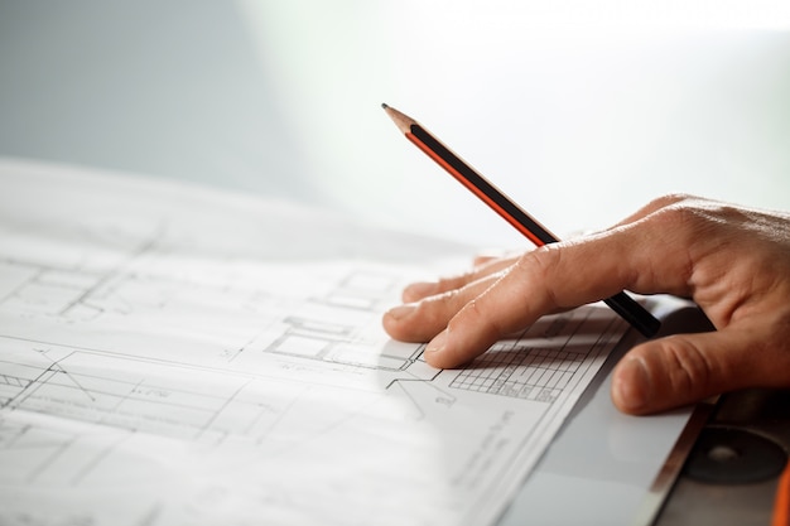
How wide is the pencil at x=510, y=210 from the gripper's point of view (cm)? Roughly 0.7 centimetres
